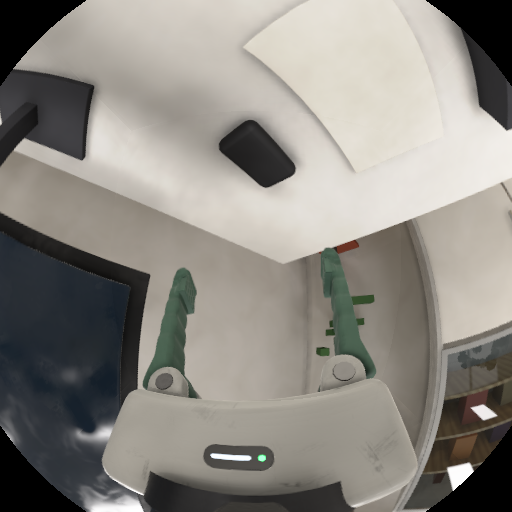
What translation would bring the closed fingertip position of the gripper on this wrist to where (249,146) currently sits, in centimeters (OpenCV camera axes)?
(-0.7, -14.1, 1.0)

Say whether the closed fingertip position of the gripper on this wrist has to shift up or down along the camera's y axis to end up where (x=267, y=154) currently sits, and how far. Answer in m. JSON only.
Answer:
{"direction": "up", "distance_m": 0.136}

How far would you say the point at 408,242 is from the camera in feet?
3.556

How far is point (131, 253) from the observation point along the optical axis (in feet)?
2.542

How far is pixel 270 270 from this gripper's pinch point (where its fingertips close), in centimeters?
126.9

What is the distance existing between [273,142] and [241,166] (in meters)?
0.052

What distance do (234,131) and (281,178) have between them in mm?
89

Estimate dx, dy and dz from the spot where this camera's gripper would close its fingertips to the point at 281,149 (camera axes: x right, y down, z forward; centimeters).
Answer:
(3.2, -14.6, 2.3)

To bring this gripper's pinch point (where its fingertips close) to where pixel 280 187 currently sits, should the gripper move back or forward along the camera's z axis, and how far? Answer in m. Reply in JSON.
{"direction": "forward", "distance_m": 0.102}

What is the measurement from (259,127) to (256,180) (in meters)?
0.078

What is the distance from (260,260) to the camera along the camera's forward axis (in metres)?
1.390

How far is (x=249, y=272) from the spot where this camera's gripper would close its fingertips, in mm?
1110

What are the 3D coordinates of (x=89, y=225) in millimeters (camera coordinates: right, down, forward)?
(-815, -149, 637)

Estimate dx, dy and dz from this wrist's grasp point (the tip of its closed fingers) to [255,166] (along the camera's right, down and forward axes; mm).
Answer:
(0, -128, 38)

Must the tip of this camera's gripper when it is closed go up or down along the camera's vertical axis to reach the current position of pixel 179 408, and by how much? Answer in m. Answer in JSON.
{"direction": "down", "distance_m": 0.034}

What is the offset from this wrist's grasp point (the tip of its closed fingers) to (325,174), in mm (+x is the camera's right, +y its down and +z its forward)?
(104, -137, 67)

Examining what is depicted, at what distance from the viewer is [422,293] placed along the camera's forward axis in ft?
2.970

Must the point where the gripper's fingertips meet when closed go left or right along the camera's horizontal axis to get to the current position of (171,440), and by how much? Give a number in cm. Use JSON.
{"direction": "left", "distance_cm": 2.5}

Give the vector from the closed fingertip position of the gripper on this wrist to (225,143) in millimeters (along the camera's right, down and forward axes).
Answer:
(-35, -146, 9)

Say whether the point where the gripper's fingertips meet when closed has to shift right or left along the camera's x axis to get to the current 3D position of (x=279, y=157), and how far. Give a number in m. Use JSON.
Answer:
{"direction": "right", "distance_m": 0.029}
